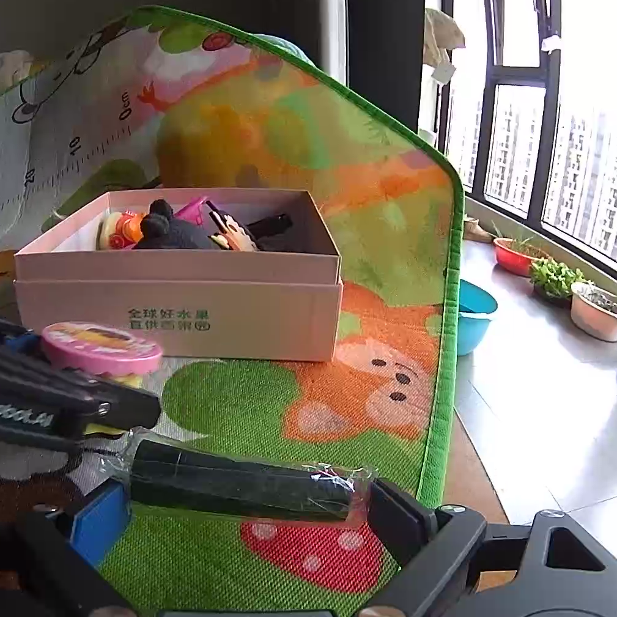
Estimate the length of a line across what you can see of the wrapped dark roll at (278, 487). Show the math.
Real span ≈ 7.1 cm
Endpoints: (125, 467), (368, 500)
Apparent span = √((368 − 125)² + (500 − 467)²) = 245 px
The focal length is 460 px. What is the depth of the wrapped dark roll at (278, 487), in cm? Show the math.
Distance = focal length × real span / apparent span = 460 × 7.1 / 245 = 13.3 cm
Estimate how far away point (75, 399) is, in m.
0.132
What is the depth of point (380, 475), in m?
0.202
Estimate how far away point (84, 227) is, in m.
0.359
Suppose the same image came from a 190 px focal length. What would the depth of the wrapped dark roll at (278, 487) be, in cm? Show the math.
Distance = focal length × real span / apparent span = 190 × 7.1 / 245 = 5.5 cm
